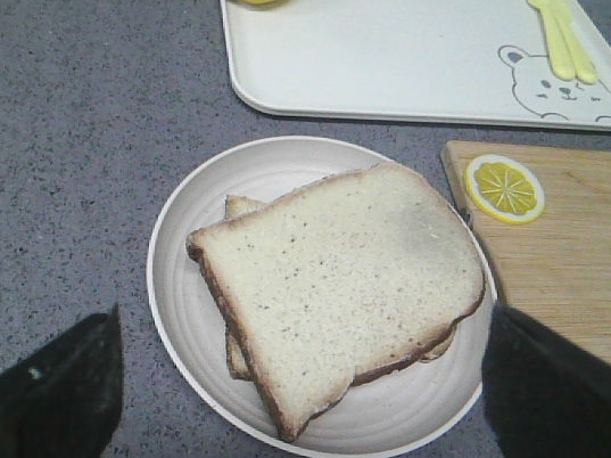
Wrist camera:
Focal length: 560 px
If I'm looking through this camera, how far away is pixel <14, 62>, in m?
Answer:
0.375 m
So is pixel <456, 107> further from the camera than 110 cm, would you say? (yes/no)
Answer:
No
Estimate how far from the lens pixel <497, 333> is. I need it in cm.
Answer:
9.9 cm
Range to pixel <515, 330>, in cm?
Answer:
9.3 cm
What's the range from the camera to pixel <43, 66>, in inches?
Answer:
14.9 in
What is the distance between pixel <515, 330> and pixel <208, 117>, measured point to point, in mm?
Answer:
326 mm
